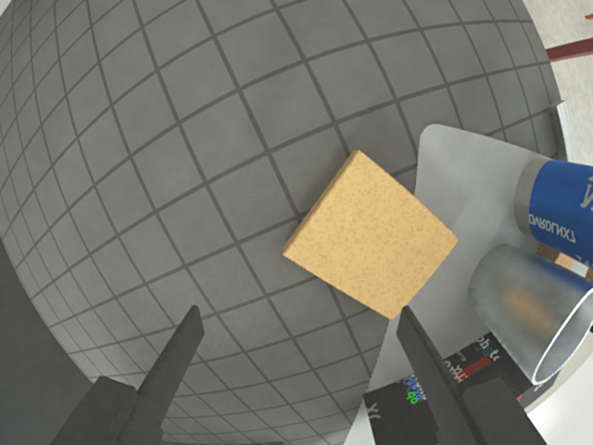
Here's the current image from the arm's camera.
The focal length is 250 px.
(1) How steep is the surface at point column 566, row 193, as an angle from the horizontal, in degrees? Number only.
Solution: 90
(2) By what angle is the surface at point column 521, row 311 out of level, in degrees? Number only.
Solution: 87
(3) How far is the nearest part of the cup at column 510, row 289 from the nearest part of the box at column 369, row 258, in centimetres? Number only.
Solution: 4
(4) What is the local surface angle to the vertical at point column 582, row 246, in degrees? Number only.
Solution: 0
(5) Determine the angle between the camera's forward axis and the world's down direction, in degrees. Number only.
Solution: 16
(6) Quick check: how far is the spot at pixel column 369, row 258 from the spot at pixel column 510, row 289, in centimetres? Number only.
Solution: 9
